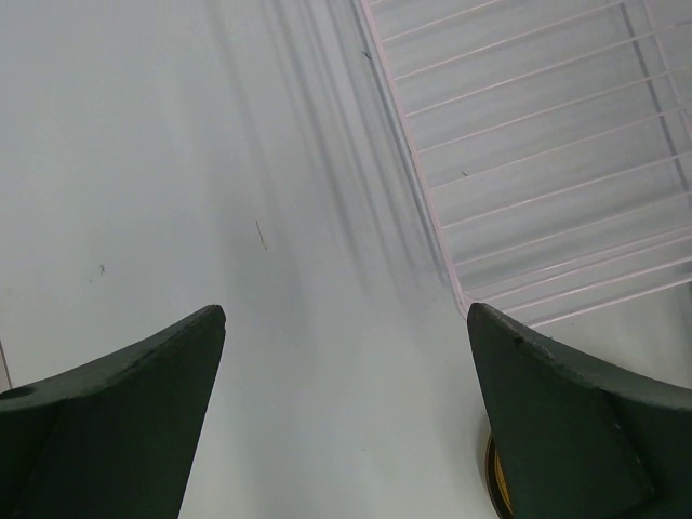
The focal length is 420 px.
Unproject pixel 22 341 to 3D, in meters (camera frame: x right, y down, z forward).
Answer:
(-0.273, 0.073, 0.353)

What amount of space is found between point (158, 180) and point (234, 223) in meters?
0.074

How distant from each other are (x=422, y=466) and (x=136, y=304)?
0.864 ft

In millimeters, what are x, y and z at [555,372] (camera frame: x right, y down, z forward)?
(42, 24, 85)

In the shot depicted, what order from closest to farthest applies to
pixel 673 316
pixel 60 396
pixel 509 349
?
pixel 60 396 < pixel 509 349 < pixel 673 316

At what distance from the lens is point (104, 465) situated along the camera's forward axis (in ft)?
0.254

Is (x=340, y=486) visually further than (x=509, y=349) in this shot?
Yes

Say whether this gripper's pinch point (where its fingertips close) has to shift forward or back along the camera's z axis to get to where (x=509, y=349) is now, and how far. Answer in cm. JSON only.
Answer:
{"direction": "back", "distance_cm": 4.0}

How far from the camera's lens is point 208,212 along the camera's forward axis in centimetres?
34.4

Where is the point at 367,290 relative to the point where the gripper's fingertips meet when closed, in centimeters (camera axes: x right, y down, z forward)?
(1.8, 1.0, 18.3)

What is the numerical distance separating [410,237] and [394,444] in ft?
0.534

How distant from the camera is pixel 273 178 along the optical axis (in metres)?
0.341

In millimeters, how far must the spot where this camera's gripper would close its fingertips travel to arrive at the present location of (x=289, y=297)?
193

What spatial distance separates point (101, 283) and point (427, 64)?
1.052ft

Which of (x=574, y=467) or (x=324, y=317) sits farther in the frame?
(x=324, y=317)

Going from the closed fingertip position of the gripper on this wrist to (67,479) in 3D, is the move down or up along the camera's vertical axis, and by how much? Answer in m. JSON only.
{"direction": "down", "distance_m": 0.019}

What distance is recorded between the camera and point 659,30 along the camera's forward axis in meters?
0.321

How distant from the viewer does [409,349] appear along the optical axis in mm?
329

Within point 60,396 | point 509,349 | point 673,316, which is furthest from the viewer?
point 673,316

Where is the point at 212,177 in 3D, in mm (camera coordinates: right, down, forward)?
(-110, -63, 345)

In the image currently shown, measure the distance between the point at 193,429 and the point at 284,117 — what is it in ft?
0.904

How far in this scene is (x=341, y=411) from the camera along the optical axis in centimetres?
33.1

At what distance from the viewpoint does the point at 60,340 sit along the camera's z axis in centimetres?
35.0

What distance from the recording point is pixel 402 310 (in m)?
0.330

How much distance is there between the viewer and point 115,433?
0.081 metres

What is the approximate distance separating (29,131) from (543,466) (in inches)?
17.28
